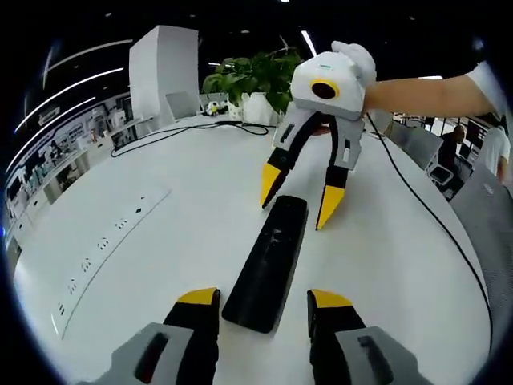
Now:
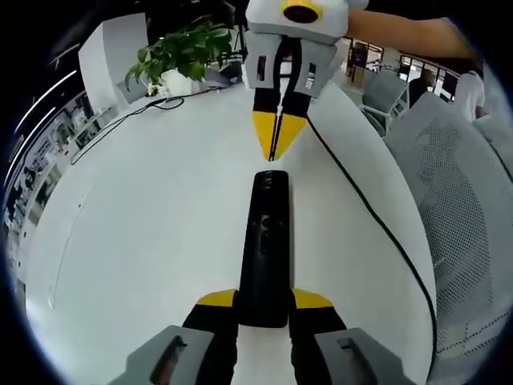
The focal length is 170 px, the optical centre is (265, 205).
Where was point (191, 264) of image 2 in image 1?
[381, 309]
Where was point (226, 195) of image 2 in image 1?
[386, 244]
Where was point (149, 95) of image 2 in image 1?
[208, 114]
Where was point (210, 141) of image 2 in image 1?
hidden
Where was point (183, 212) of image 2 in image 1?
[355, 257]
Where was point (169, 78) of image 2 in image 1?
[249, 101]
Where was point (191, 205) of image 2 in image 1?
[360, 251]
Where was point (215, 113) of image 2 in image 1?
[320, 155]
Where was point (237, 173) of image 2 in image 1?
[384, 224]
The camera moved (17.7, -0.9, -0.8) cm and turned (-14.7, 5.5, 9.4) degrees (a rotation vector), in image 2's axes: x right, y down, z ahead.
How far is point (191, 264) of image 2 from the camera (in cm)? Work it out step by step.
Same point in image 1: (381, 309)
Lens distortion: too large to triangulate
Depth by eye ≈ 14.2 cm
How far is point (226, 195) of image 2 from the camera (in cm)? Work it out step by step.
Same point in image 1: (386, 244)
Lens distortion: too large to triangulate
Depth by eye ≈ 18.9 cm
